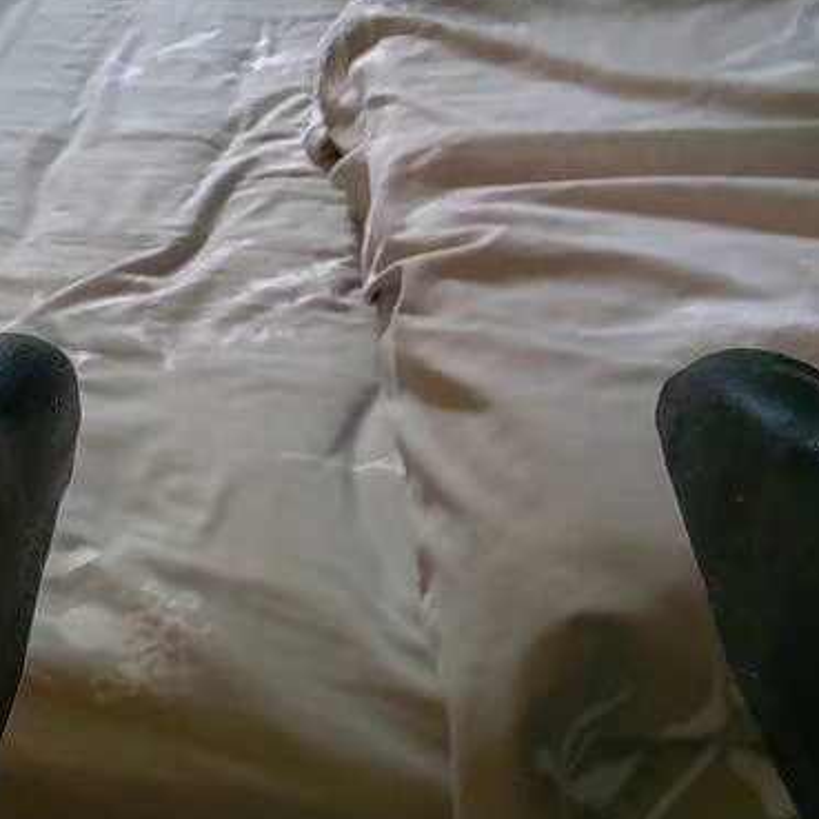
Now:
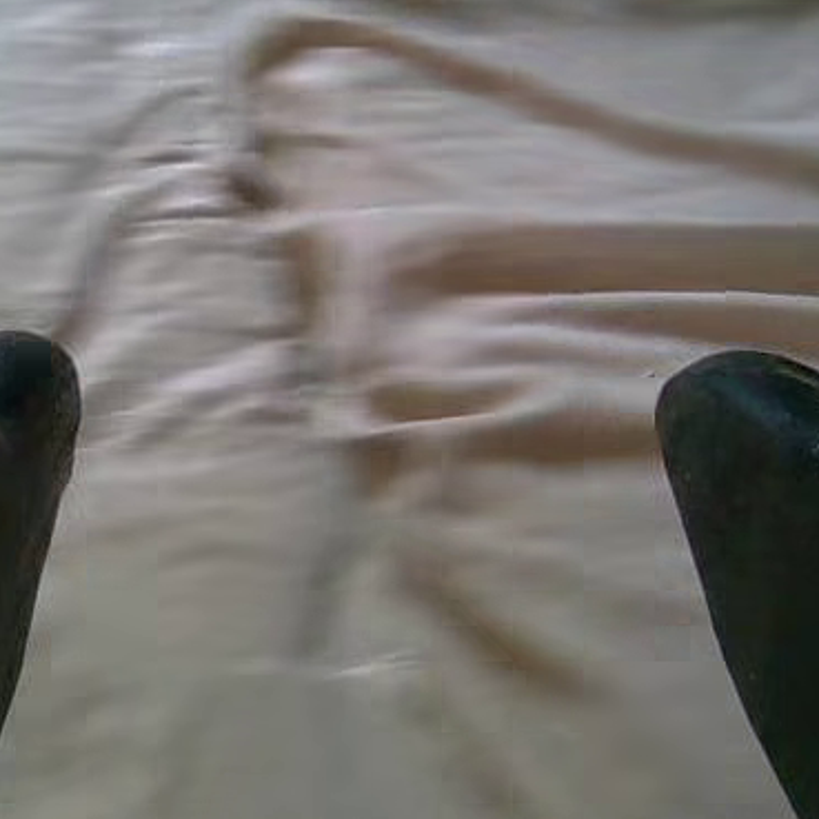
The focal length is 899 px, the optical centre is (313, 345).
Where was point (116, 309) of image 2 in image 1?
[222, 236]
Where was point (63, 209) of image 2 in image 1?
[188, 172]
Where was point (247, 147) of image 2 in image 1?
[327, 119]
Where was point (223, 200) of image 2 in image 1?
[312, 164]
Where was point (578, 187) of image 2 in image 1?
[562, 120]
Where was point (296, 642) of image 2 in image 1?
[323, 445]
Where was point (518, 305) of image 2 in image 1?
[493, 192]
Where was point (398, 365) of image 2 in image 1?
[395, 232]
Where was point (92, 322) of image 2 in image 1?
[201, 245]
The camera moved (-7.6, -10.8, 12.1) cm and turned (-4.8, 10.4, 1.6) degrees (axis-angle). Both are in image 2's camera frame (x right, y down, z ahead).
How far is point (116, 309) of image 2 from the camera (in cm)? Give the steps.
Same point in image 1: (222, 236)
Lens distortion: small
Corrected for the turn = (222, 236) rotated by (4.8, -10.4, -1.6) degrees = (45, 158)
Shift in y = 158 - 309 = -151 px
Pixels from centre = 158 - 345 = -187 px
Depth = (focal length * move down - pixels from centre * move ahead) / shift = (899 * (-10.8) - (-187) * 12.1) / (-151) = (-9709.2 - (-2262.7)) / (-151) = -7446.5 / (-151) = 49.3 cm
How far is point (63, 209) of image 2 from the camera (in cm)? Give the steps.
Same point in image 1: (188, 172)
Lens distortion: small
Corrected for the turn = (188, 172) rotated by (4.8, -10.4, -1.6) degrees = (5, 89)
Shift in y = 89 - 209 = -120 px
Pixels from centre = 89 - 345 = -256 px
Depth = (focal length * move down - pixels from centre * move ahead) / shift = (899 * (-10.8) - (-256) * 12.1) / (-120) = (-9709.2 - (-3097.6)) / (-120) = -6611.6 / (-120) = 55.1 cm
